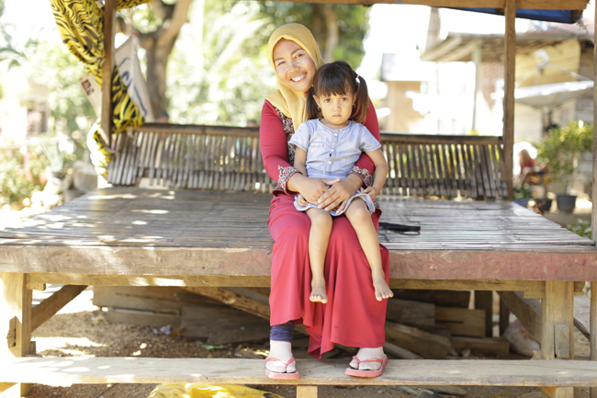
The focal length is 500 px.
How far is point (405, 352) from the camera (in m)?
3.150
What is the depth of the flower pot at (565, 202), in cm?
712.9
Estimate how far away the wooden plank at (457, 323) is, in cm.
379.1
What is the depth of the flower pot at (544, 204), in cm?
664.1
